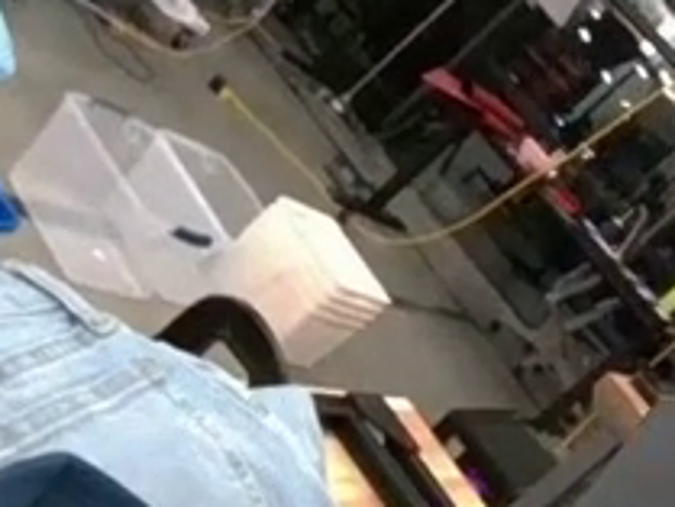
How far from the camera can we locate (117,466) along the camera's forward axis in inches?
19.83

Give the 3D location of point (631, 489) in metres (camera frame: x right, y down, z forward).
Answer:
(0.023, 0.019, 0.079)

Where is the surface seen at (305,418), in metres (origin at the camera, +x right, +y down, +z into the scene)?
(-0.017, 0.102, 0.666)

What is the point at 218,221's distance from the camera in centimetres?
356.0

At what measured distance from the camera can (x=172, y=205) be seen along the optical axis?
3493 millimetres

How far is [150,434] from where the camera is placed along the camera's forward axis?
529 mm

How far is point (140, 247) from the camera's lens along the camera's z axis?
3386 millimetres

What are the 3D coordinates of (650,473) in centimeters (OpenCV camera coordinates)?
(2.5, 1.8, 8.2)

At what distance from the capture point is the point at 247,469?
55.3 cm

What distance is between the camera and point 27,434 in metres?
0.482

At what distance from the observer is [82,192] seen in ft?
11.147

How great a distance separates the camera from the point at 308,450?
0.637 m
